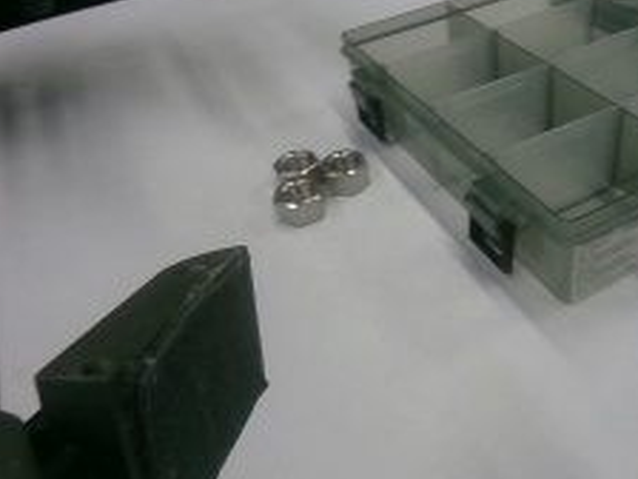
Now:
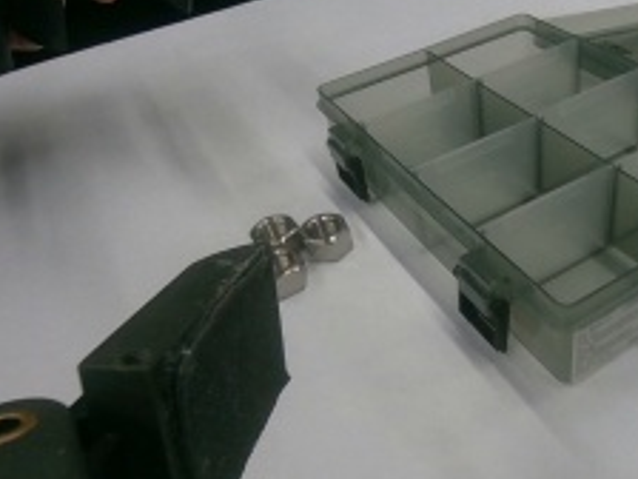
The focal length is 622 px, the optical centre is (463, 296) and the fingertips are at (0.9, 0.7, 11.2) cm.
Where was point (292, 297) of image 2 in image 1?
[312, 224]
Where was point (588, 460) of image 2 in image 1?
[583, 369]
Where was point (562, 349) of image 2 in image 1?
[562, 265]
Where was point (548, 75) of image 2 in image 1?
[561, 28]
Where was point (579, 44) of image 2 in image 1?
[593, 1]
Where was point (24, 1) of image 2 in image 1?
out of view
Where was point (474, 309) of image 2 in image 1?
[482, 231]
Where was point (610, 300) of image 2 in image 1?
[610, 221]
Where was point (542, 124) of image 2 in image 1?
[554, 69]
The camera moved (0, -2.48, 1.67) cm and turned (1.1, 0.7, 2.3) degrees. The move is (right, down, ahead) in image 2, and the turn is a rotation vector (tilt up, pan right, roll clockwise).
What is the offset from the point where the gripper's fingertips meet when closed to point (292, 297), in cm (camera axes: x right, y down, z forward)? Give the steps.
Match in image 1: (312, 224)
Lens distortion: small
Without the rotation = (312, 224) rotated by (-1.1, -0.7, -2.3) degrees = (302, 242)
Shift in y = 242 - 297 = -55 px
Pixels from centre = 242 - 296 = -54 px
Depth = (focal length * move down - pixels from centre * move ahead) / shift = (622 * (-2.48) - (-54) * 1.67) / (-55) = (-1542.56 - (-90.18)) / (-55) = -1452.38 / (-55) = 26.4 cm
Right of the camera = (x - centre x) * depth / focal length = (292 - 463) * 26.4 / 622 = -7.3 cm
Down from the camera = (y - centre y) * depth / focal length = (297 - 296) * 26.4 / 622 = 0.0 cm
From the fingertips = (right, down, depth) - fingertips = (-7.3, 0.0, 26.4) - (0.9, 0.7, 11.2) = (-8.2, -0.7, 15.2) cm
If I closed now, would that point be between the fingertips? no
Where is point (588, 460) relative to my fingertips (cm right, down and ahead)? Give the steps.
Match in image 1: (583, 369)
Lens distortion: small
Without the rotation = (583, 369) rotated by (-1.1, -0.7, -2.3) degrees = (578, 376)
Shift in y = 376 - 460 = -84 px
Pixels from centre = 376 - 296 = 80 px
Depth = (focal length * move down - pixels from centre * move ahead) / shift = (622 * (-2.48) - 80 * 1.67) / (-84) = (-1542.56 - 133.6) / (-84) = -1676.16 / (-84) = 20.0 cm
Right of the camera = (x - centre x) * depth / focal length = (588 - 463) * 20.0 / 622 = 4.0 cm
Down from the camera = (y - centre y) * depth / focal length = (460 - 296) * 20.0 / 622 = 5.3 cm
From the fingertips = (right, down, depth) - fingertips = (4.0, 5.3, 20.0) - (0.9, 0.7, 11.2) = (3.1, 4.6, 8.8) cm
If I closed now, would that point be between the fingertips? no
